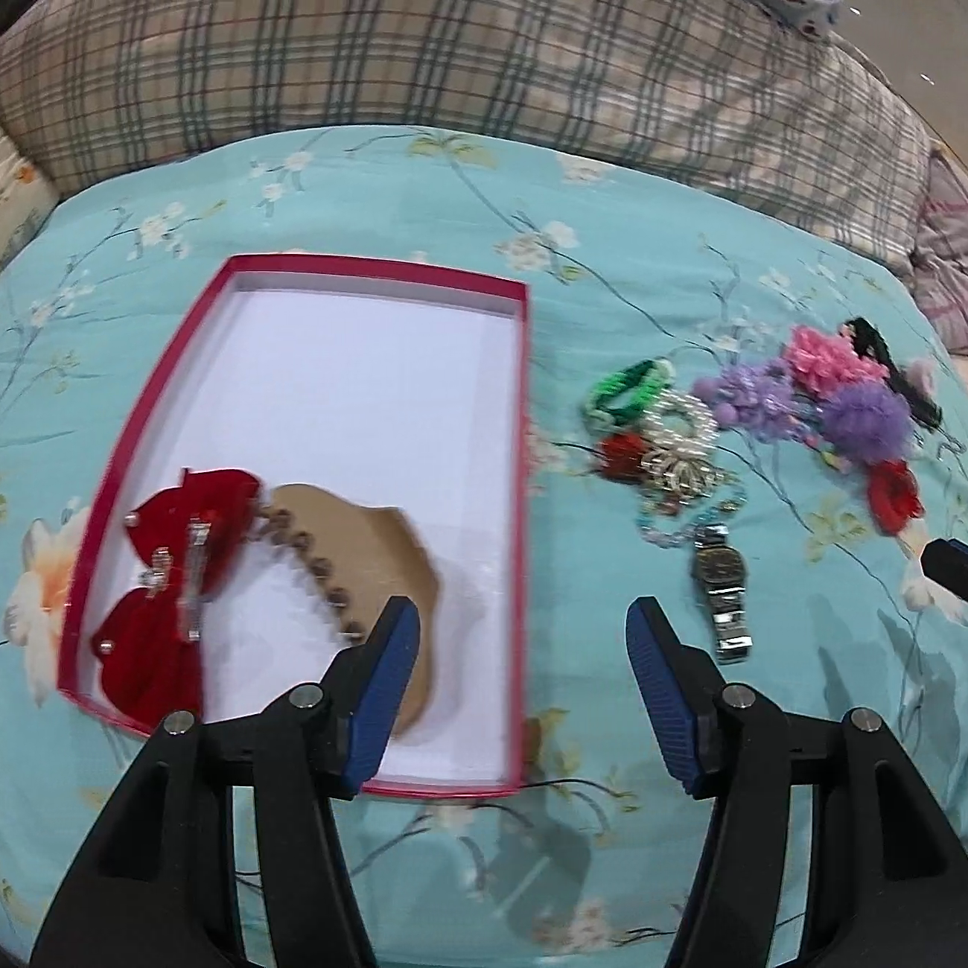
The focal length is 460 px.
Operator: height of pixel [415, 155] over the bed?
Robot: about 46 mm
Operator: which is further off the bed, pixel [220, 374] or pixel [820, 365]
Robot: pixel [820, 365]
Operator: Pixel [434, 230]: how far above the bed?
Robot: about 16 mm
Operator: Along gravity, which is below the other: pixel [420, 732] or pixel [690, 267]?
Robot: pixel [420, 732]
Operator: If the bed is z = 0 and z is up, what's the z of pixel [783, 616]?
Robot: about 17 mm
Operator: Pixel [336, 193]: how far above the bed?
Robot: about 29 mm
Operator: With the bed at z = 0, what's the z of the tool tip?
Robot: about 76 mm
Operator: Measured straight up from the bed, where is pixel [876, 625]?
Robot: about 32 mm
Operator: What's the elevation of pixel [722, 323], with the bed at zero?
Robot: about 18 mm
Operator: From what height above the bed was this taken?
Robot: about 204 mm
